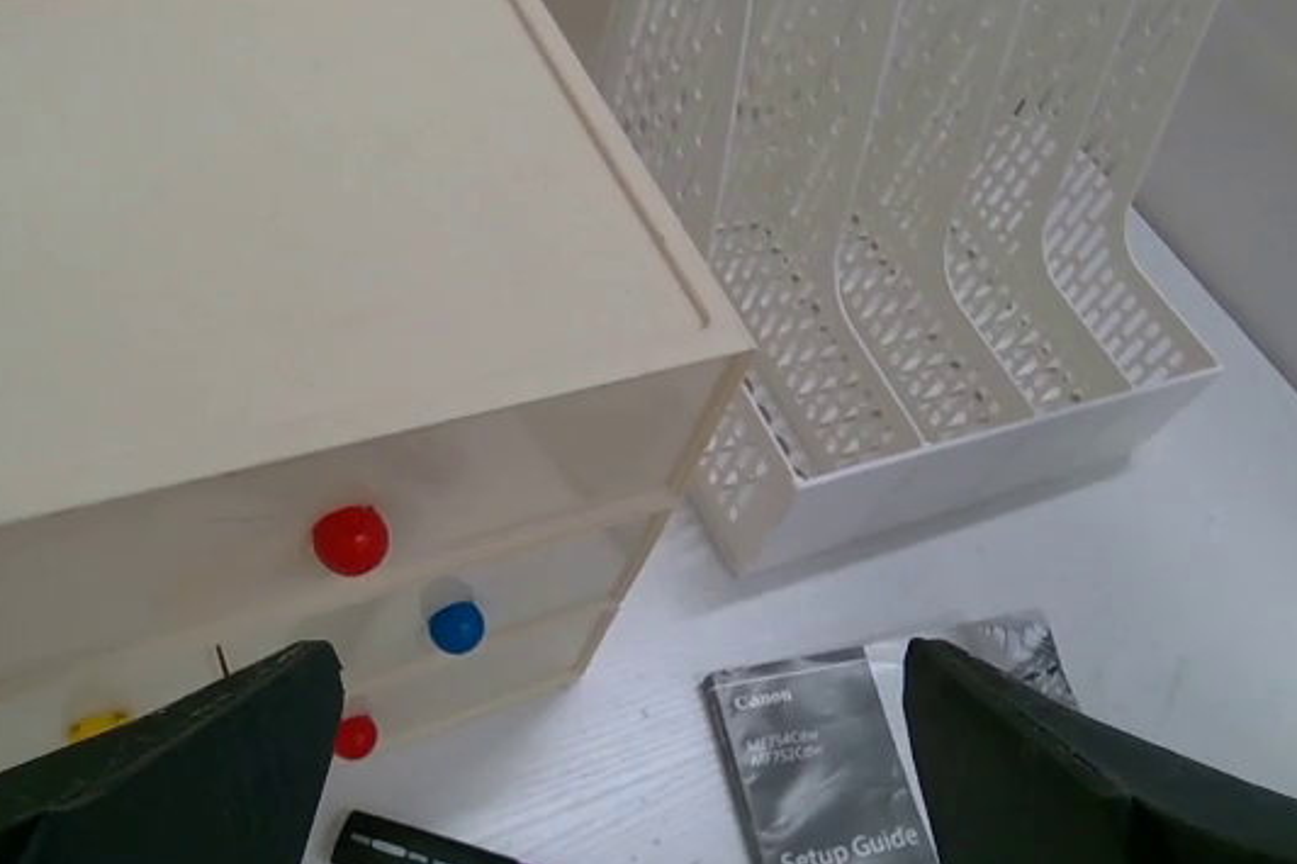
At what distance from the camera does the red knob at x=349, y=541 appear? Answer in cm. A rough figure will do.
24
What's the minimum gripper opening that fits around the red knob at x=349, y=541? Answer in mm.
19
